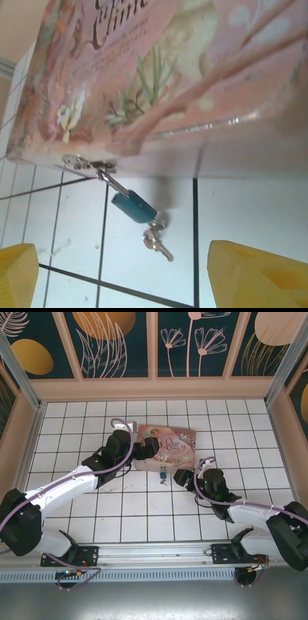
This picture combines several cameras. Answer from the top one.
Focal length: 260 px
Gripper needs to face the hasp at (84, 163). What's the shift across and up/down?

Left by 2.2 cm, then up by 0.1 cm

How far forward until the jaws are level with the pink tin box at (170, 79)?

3.0 cm

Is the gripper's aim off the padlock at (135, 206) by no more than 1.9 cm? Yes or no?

No

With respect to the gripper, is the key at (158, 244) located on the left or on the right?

Right

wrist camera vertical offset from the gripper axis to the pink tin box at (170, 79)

Up by 5.6 cm

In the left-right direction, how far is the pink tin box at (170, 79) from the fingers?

Right by 1.8 cm

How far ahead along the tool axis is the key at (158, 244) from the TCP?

7.2 cm

